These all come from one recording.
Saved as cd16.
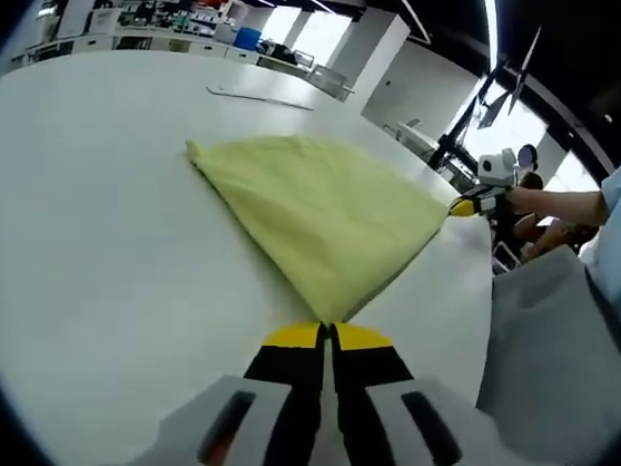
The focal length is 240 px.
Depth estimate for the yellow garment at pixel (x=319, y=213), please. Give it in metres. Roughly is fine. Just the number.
0.20
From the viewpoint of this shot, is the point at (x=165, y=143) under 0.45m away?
yes
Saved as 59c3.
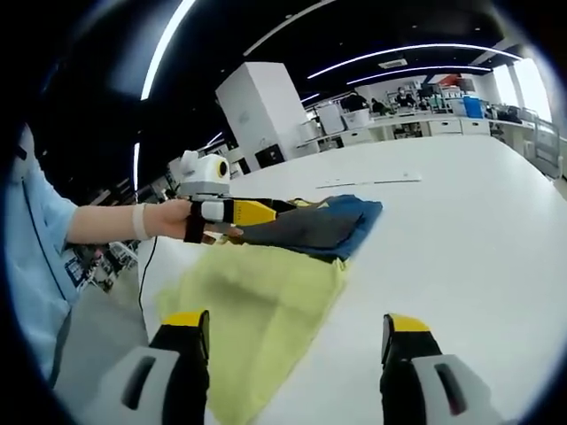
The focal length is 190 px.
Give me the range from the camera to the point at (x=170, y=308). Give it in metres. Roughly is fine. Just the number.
0.27
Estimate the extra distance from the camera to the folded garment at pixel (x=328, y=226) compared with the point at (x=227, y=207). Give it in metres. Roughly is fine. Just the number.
0.10
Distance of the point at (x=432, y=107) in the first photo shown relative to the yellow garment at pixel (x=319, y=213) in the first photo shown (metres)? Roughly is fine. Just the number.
5.10
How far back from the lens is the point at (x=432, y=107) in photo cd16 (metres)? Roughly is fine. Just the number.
3.86
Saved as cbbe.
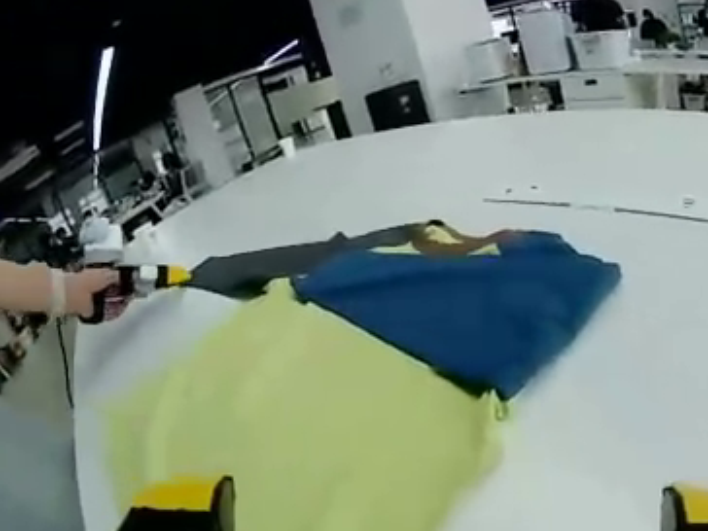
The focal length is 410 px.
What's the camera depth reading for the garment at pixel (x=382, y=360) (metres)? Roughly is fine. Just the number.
0.28
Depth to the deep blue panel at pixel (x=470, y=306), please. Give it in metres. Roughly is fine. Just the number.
0.29
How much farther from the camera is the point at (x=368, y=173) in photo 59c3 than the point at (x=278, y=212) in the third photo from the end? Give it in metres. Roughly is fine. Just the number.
0.31
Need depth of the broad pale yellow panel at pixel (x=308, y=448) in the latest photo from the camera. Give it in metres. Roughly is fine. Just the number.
0.23
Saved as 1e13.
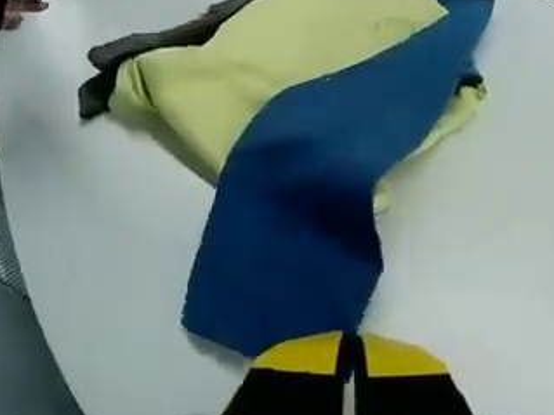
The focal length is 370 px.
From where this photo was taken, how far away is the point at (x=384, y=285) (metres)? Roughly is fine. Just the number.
0.15
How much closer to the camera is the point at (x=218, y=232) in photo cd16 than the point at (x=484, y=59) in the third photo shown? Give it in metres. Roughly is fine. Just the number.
2.12
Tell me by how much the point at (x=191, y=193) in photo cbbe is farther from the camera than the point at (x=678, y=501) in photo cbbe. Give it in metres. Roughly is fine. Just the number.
4.69
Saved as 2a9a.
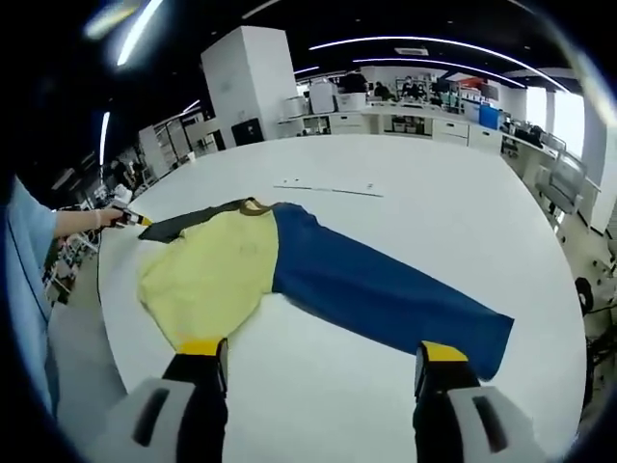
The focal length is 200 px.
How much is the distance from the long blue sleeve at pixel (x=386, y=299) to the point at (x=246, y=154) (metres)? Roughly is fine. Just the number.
1.00
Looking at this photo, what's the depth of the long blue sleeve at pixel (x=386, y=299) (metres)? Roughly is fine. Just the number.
0.22
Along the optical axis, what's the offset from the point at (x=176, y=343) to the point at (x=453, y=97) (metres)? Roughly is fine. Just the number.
2.95
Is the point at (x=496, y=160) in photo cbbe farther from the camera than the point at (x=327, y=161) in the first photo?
yes
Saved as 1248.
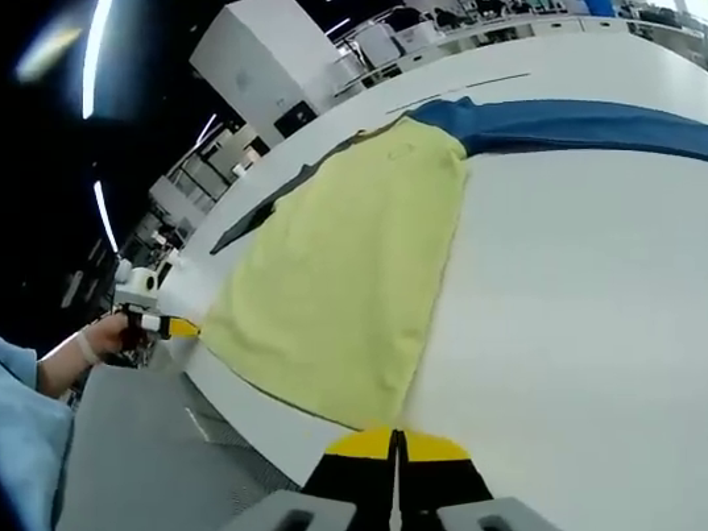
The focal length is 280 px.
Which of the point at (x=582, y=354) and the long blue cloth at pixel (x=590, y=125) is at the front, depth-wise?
point at (x=582, y=354)
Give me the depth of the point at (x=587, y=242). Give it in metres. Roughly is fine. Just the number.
0.11
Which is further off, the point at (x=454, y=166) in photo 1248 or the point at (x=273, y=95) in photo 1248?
point at (x=273, y=95) in photo 1248
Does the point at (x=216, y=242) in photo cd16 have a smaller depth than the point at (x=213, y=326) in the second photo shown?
yes
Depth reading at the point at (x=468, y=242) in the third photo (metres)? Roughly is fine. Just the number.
0.38
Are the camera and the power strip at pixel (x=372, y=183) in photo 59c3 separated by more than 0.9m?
no
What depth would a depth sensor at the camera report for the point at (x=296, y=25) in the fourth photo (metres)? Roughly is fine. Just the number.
0.29
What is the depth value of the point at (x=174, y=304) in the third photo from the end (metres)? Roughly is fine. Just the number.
0.17
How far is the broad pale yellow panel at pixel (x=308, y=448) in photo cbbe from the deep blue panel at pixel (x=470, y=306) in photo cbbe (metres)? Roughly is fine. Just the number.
0.15
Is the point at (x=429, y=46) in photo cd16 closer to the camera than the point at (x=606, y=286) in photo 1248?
no
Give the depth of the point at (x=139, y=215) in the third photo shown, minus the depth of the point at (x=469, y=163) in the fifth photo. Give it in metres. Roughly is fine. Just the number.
4.23
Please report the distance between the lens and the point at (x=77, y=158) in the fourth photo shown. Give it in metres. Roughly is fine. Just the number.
0.27
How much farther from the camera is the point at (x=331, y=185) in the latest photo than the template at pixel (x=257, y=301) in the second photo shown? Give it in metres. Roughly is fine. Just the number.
0.14
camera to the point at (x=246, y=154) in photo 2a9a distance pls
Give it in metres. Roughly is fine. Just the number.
0.93
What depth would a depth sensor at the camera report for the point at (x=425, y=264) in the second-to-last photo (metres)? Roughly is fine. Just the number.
0.24
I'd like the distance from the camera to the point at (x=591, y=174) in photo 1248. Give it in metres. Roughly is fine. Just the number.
0.13
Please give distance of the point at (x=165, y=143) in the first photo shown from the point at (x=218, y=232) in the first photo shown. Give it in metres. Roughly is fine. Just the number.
0.13
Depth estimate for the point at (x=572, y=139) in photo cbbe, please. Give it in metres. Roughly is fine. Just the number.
0.65
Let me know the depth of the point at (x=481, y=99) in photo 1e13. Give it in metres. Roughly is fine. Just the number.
0.20
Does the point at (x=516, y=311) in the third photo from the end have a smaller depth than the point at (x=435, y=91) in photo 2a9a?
yes
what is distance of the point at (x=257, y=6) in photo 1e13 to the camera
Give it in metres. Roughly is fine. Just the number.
0.32
